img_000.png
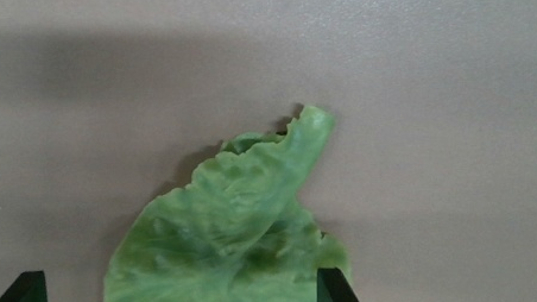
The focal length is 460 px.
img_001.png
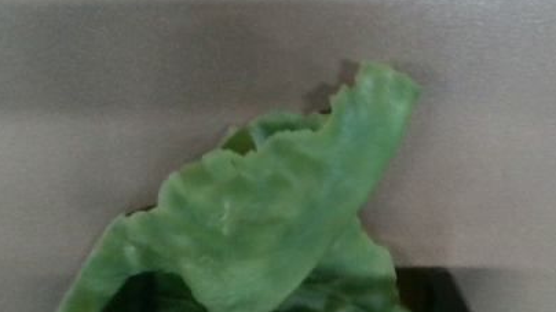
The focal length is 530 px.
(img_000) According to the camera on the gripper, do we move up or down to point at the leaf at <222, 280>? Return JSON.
{"value": "down"}

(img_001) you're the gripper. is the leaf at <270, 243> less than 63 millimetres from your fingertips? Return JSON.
{"value": true}

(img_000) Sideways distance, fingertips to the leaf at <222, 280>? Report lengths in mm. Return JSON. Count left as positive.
{"left_mm": -16}

